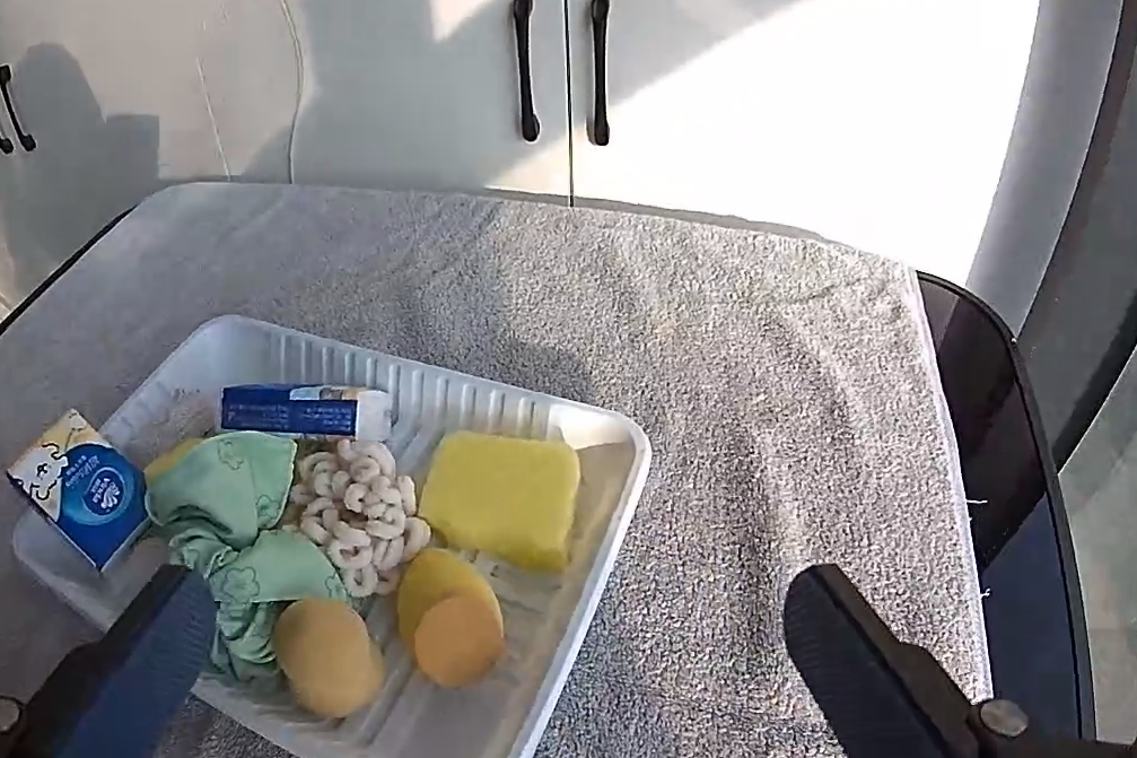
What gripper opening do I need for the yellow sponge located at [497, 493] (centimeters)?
Around 6.6 cm across.

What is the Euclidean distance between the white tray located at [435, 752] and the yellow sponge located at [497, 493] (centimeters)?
Looks like 11.3 cm.

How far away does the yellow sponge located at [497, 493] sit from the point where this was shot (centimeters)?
I'd estimate 29.4 cm.

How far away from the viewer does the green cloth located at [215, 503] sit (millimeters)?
Roughly 244 mm.

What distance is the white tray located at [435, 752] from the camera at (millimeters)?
About 236 mm from the camera.

